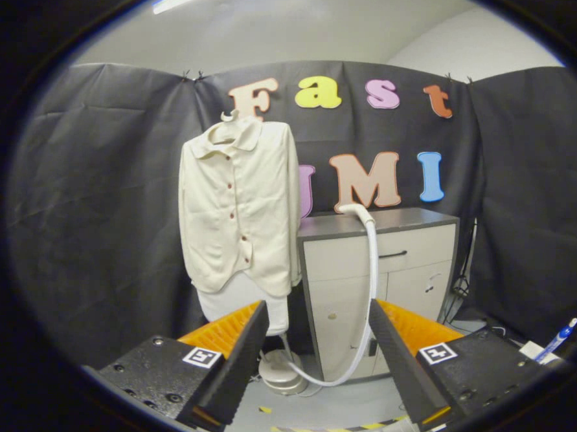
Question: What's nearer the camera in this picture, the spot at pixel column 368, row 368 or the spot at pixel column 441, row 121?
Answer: the spot at pixel column 368, row 368

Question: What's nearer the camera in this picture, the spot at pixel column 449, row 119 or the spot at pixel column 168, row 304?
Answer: the spot at pixel column 168, row 304

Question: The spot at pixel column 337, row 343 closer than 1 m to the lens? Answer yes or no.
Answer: yes

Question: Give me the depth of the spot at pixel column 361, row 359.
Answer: 0.646 m

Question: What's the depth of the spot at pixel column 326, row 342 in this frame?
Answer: 0.644 m

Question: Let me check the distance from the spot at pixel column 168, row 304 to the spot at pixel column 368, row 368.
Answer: 0.923 m

